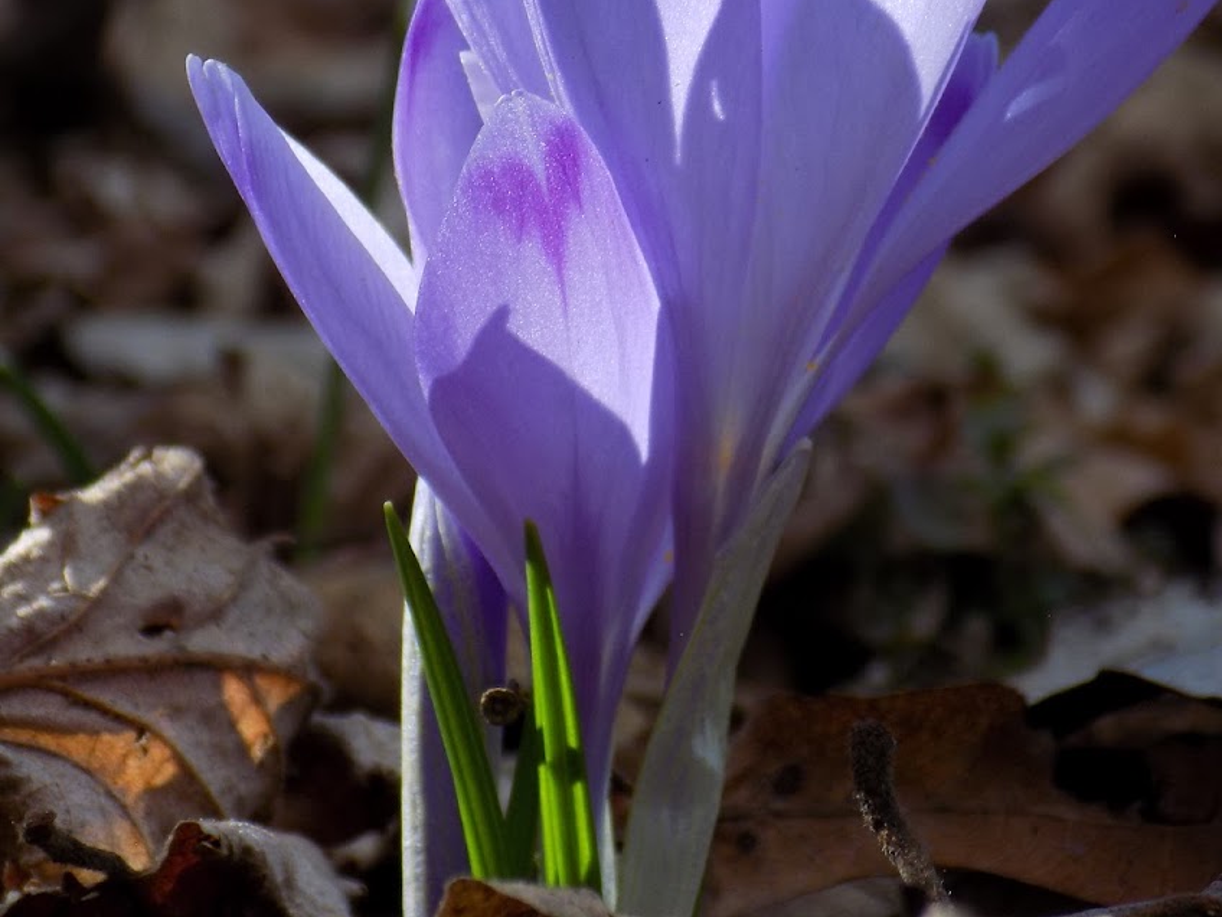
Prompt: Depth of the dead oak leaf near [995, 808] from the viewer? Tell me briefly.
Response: The dead oak leaf near [995, 808] sits 18.5 cm from the camera.

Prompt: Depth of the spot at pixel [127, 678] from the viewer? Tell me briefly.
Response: The spot at pixel [127, 678] sits 17.6 cm from the camera.

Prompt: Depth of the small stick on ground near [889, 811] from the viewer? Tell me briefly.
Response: The small stick on ground near [889, 811] sits 15.8 cm from the camera.

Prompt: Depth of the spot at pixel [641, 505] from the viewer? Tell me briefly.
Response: The spot at pixel [641, 505] sits 15.4 cm from the camera.

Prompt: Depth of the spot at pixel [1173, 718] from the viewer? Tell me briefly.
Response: The spot at pixel [1173, 718] sits 19.4 cm from the camera.

